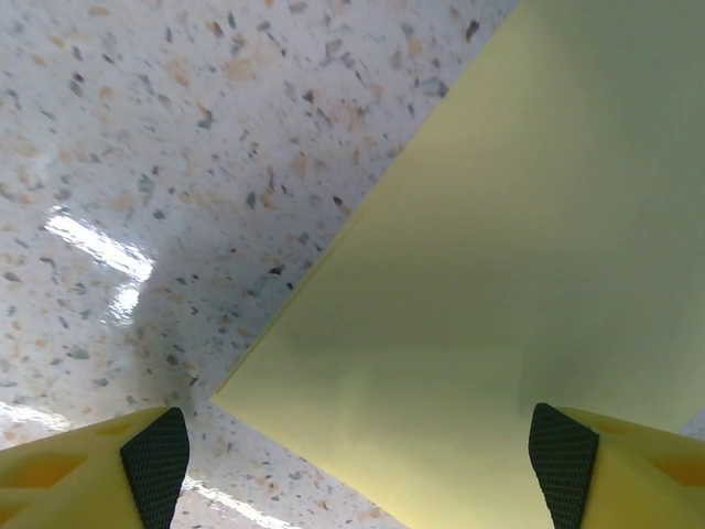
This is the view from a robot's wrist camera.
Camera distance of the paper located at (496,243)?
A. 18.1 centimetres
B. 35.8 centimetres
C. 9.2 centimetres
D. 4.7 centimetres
C. 9.2 centimetres
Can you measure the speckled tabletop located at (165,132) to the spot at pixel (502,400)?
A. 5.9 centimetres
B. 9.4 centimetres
B. 9.4 centimetres
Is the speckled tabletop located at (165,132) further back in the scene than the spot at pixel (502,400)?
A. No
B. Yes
A. No
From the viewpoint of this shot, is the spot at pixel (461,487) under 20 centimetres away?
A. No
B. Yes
B. Yes
